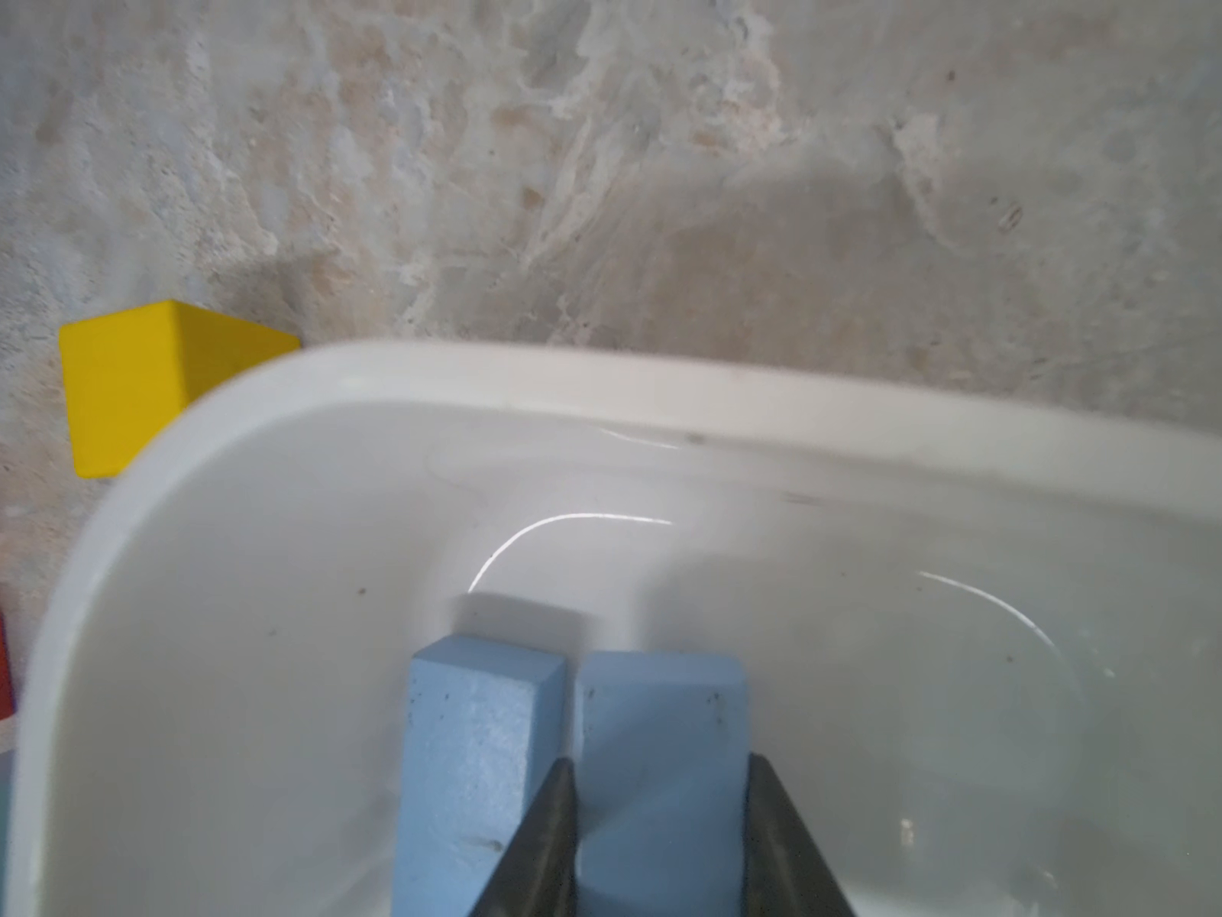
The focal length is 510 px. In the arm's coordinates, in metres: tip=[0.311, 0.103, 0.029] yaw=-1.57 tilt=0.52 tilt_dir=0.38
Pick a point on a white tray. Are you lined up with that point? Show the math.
White tray: pixel (659, 382)
Spot straight below the gripper: (660, 780)
Gap right in the picture ~ 0.011 m
Gap up in the picture ~ 0.058 m
Picture right, in the arm's axes = (cos(yaw), sin(yaw)) = (cos(-1.57), sin(-1.57)) = (0.001, -1.000)
Picture up, in the arm's axes = (-sin(yaw), cos(yaw)) = (1.000, 0.001)
Move = gap right * picture right + gap up * picture up = 0.011 * (0.001, -1.000) + 0.058 * (1.000, 0.001) = (0.058, -0.011) m
New position = tip + move = (0.311, 0.103) + (0.058, -0.011) = (0.369, 0.092) m
Distance to move = sqrt(0.058**2 + (-0.011)**2) = 0.059 m
Lined up (within 0.02 m)? 0.059 >= 0.02, so no
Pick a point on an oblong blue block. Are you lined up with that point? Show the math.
Oblong blue block: pixel (659, 699)
Spot straight below the gripper: (660, 780)
Gap right in the picture ~ 0.002 m
Gap up in the picture ~ 0.018 m
Picture right, in the arm's axes = (cos(yaw), sin(yaw)) = (cos(-1.57), sin(-1.57)) = (0.001, -1.000)
Picture up, in the arm's axes = (-sin(yaw), cos(yaw)) = (1.000, 0.001)
Move = gap right * picture right + gap up * picture up = 0.002 * (0.001, -1.000) + 0.018 * (1.000, 0.001) = (0.018, -0.002) m
New position = tip + move = (0.311, 0.103) + (0.018, -0.002) = (0.329, 0.101) m
Distance to move = sqrt(0.018**2 + (-0.002)**2) = 0.018 m
Lined up (within 0.02 m)? 0.018 < 0.02, so yes
